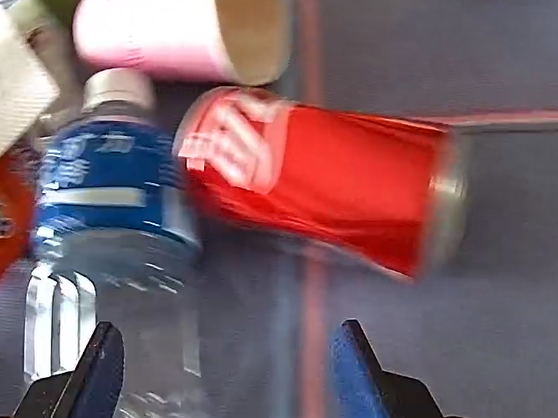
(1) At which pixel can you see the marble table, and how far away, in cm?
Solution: I can't spot any marble table.
(2) narrower than 11 cm, the red can at <319, 179>? Return a boolean.
Solution: True
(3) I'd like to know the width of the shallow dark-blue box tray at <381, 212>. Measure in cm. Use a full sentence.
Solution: I'd need a view that shows the shallow dark-blue box tray, and this one doesn't.
(4) Find the bottle. Give the pixel, then the depth in cm.
Solution: <110, 187>, 18.2 cm
